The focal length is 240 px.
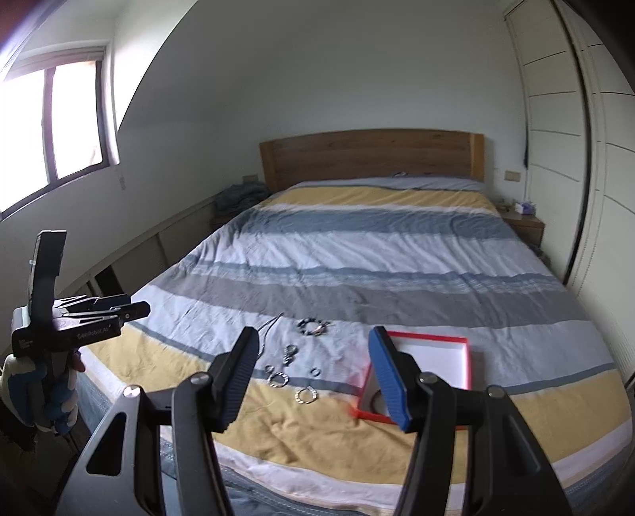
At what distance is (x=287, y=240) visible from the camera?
112.5cm

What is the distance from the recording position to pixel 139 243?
135.3 cm

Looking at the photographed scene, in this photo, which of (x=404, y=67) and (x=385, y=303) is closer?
(x=385, y=303)

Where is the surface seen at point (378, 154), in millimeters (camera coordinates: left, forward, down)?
(-498, 1712, -876)

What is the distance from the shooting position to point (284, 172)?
2.00 meters

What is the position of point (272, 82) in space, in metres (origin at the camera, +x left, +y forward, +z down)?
(0.361, 1.653, -1.607)

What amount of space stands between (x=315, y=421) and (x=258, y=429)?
0.351 feet

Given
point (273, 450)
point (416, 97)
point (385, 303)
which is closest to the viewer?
point (273, 450)

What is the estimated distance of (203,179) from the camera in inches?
75.53

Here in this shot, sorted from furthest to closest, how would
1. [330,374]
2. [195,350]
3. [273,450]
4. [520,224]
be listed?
[520,224] > [195,350] > [330,374] > [273,450]

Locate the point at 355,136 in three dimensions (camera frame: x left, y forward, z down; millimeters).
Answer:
(-324, 1697, -1024)

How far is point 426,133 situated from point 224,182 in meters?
1.89

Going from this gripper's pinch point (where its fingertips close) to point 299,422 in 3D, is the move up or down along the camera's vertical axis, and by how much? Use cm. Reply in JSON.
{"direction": "down", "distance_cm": 24.9}

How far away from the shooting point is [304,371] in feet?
1.61

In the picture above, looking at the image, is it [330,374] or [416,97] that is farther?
[416,97]

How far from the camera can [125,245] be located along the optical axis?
4.070ft

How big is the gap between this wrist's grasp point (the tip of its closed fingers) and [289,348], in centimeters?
45.7

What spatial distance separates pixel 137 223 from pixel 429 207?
188.4 cm

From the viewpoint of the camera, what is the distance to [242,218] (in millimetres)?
1460

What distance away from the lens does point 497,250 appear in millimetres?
818

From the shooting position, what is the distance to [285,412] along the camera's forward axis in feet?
1.33

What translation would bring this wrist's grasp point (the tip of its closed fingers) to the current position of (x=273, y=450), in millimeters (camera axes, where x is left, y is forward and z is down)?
(72, 205, 284)

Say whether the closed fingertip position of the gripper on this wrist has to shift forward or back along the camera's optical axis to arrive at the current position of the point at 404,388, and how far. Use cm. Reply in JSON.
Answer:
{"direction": "back", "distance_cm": 5.5}

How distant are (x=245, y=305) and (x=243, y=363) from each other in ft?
2.16

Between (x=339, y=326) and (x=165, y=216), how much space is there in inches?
63.52

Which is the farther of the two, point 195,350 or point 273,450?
point 195,350

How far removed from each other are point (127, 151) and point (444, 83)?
2.36m
